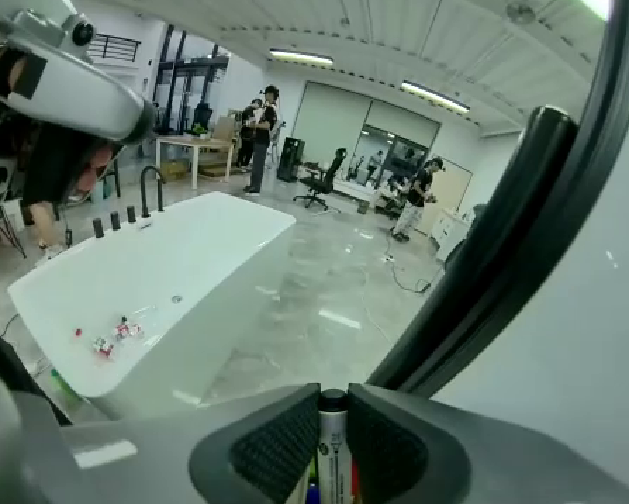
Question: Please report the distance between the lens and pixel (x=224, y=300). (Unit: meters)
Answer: roughly 0.91 m

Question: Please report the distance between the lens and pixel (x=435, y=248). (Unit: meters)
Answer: roughly 3.69 m

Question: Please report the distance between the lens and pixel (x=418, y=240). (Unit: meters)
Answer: roughly 3.82 m

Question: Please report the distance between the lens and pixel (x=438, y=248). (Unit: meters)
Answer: roughly 3.73 m

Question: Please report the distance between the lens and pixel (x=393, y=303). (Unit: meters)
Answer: roughly 1.89 m

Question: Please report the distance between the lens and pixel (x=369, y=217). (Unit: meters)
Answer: roughly 4.21 m

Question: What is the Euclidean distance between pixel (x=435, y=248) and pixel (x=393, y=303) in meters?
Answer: roughly 2.45 m

